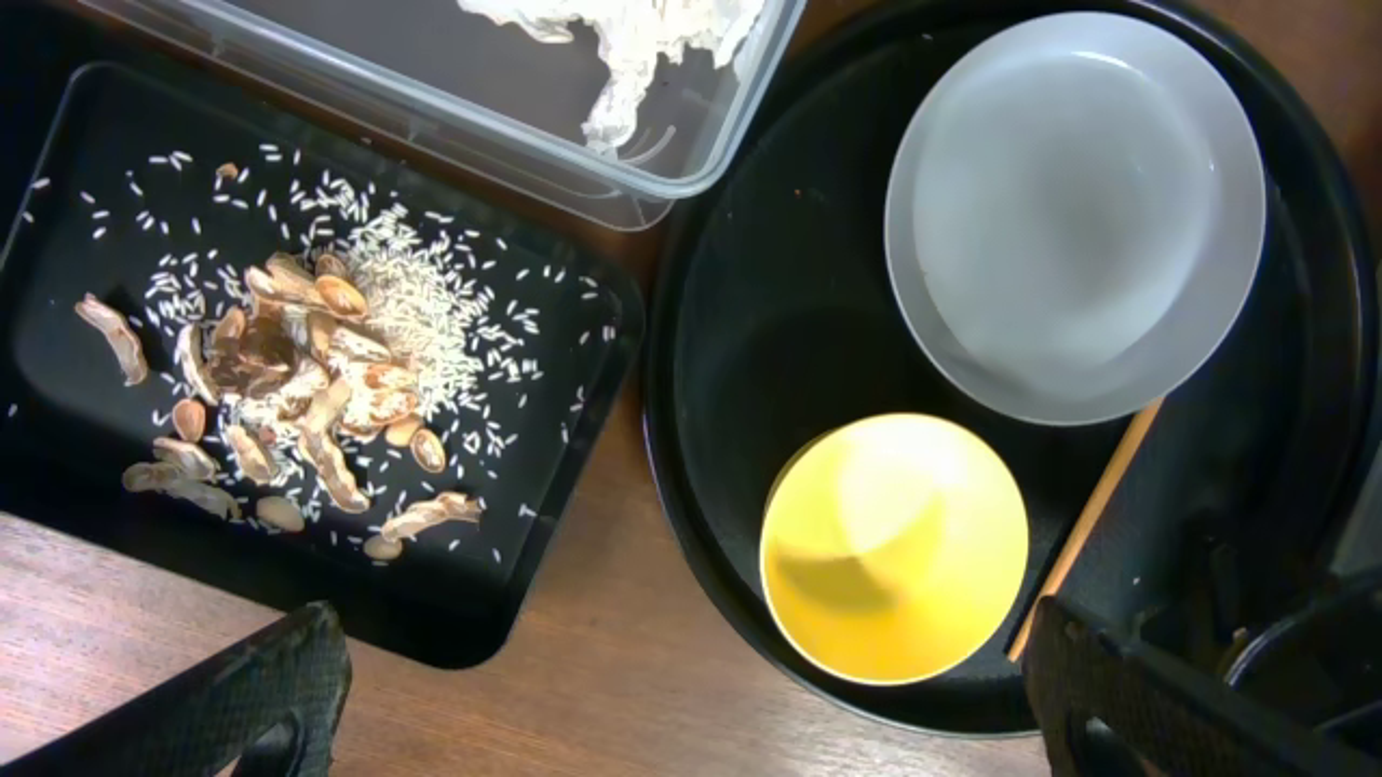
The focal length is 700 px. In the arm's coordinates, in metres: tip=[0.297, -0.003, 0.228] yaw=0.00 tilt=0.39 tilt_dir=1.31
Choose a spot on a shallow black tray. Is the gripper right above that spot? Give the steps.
Shallow black tray: at (428, 605)
Spot straight below the gripper: (640, 423)
Offset right in the picture ≈ -0.099 m
Offset up in the picture ≈ -0.085 m
Picture right, in the arm's axes = (cos(yaw), sin(yaw)) = (cos(0.00), sin(0.00)) = (1.000, 0.000)
Picture up, in the arm's axes = (-sin(yaw), cos(yaw)) = (0.000, 1.000)
Move = offset right * picture right + offset up * picture up = -0.099 * (1.000, 0.000) + (-0.085) * (0.000, 1.000) = (-0.099, -0.085) m
Target = tip + move = (0.297, -0.003) + (-0.099, -0.085) = (0.198, -0.088) m
Distance to move = sqrt((-0.099)^2 + (-0.085)^2) = 0.130 m
Lined up (within 0.02 m)? 0.130 >= 0.02, so no
